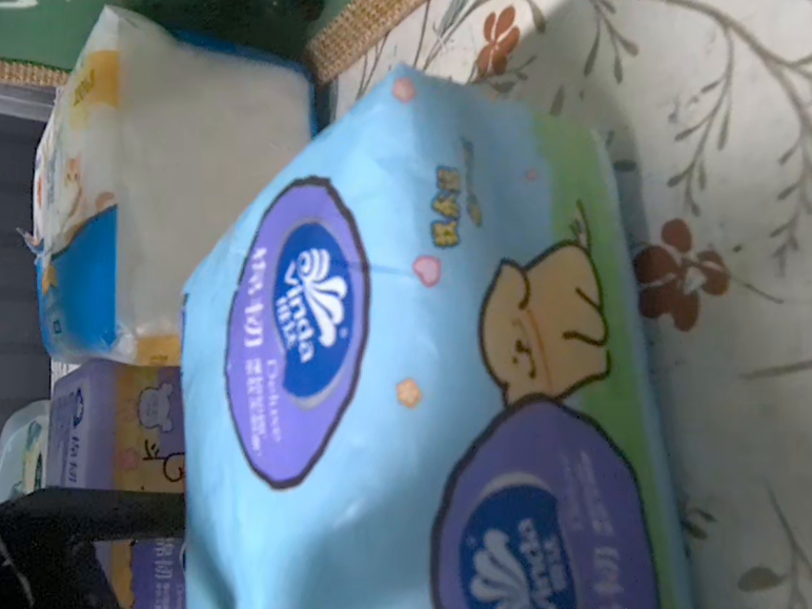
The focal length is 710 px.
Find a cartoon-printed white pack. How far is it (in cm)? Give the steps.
Position in the image: (182, 119)
Endpoints: (91, 358), (211, 42)
Span in pixels = √((211 - 91)² + (358 - 42)²) = 338 px
Actual span ≈ 9.1 cm
Distance = focal length × actual span / span in pixels = 710 × 9.1 / 338 = 19.1 cm
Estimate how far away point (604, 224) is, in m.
0.121
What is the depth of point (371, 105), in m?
0.114
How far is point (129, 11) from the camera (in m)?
0.203
